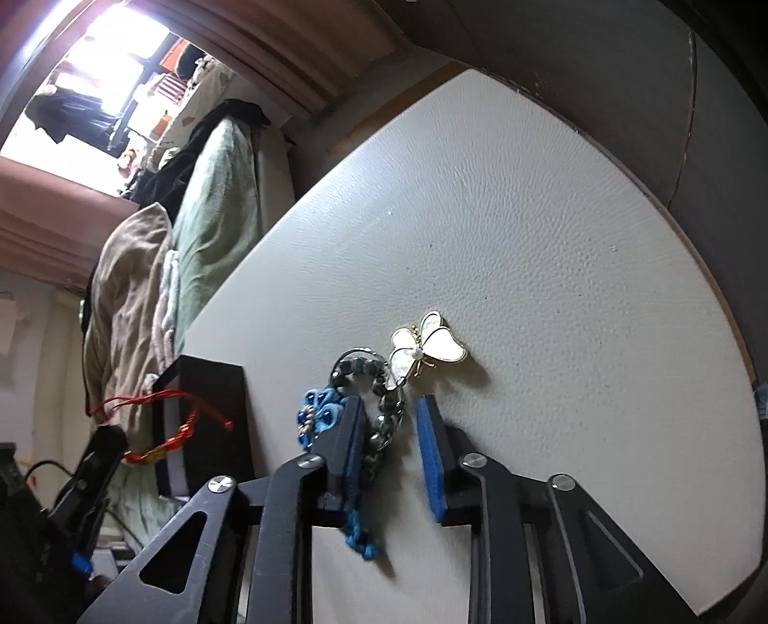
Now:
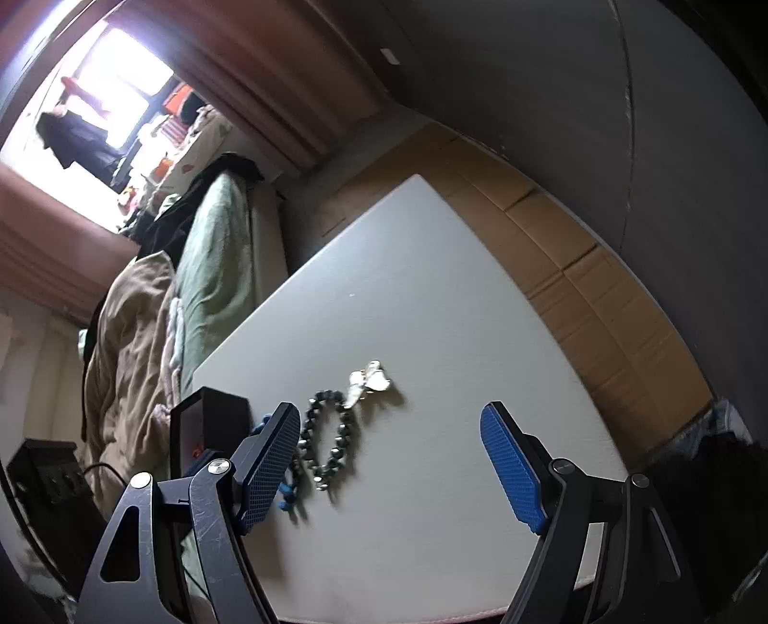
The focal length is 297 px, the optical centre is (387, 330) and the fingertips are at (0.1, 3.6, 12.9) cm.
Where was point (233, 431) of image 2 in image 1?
[223, 408]
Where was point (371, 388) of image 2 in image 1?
[431, 357]
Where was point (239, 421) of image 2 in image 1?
[232, 396]
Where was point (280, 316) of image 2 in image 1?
[287, 249]
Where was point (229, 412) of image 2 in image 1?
[217, 385]
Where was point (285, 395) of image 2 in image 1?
[295, 362]
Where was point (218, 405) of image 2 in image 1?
[201, 378]
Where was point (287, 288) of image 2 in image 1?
[295, 213]
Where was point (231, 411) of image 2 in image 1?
[219, 383]
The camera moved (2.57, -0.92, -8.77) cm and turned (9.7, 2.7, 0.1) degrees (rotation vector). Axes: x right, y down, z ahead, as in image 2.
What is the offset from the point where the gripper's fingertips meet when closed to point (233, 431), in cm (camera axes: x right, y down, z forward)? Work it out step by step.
Same point in image 1: (223, 408)
Lens distortion: too large to triangulate
Depth: about 26.2 cm
Right of the camera: about -15.9 cm
Down from the camera: about 10.4 cm
From the fingertips = (right, down, depth) - fingertips = (-15.9, 10.4, 26.2) - (0.1, 3.6, 12.9) = (-16.0, 6.8, 13.3) cm
Between the fingers? no
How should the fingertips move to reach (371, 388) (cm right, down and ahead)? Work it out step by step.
Same point in image 1: (431, 357)
Lens distortion: small
Corrected for the turn = (431, 357) rotated by (-9.7, -2.7, -0.1) degrees = (418, 409)
Parallax in x = 418 - 371 = 47 px
Pixels from centre = 418 - 387 = 31 px
Depth = (focal length * move right - pixels from centre * move ahead) / parallax = (297 * 2.57 - 31 * (-8.77)) / 47 = (763.29 - (-271.87)) / 47 = 1035.16 / 47 = 22.0 cm
Right of the camera = (x - centre x) * depth / focal length = (371 - 387) * 22.0 / 297 = -1.2 cm
Down from the camera = (y - centre y) * depth / focal length = (388 - 330) * 22.0 / 297 = 4.3 cm
From the fingertips = (right, down, depth) - fingertips = (-1.2, 4.3, 22.0) - (0.1, 3.6, 12.9) = (-1.3, 0.7, 9.1) cm
Between the fingers? no
